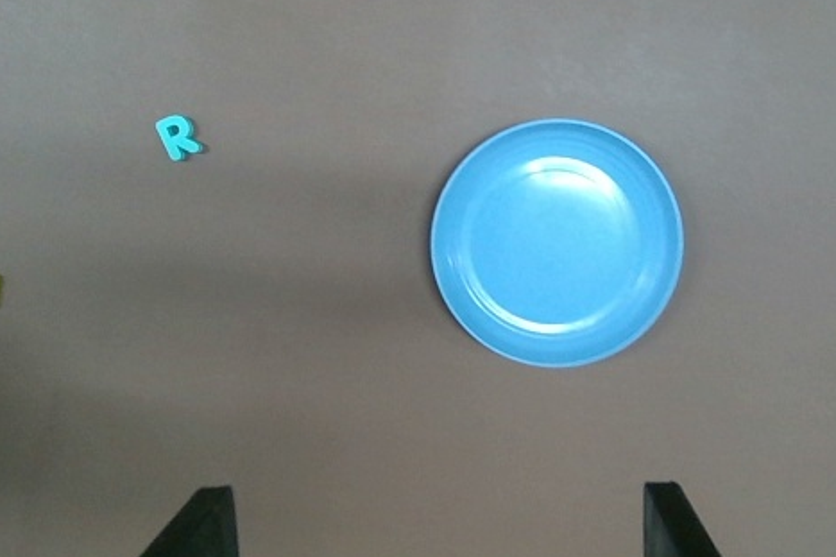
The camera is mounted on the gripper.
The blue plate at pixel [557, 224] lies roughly four hundred four millimetres from the fingertips.
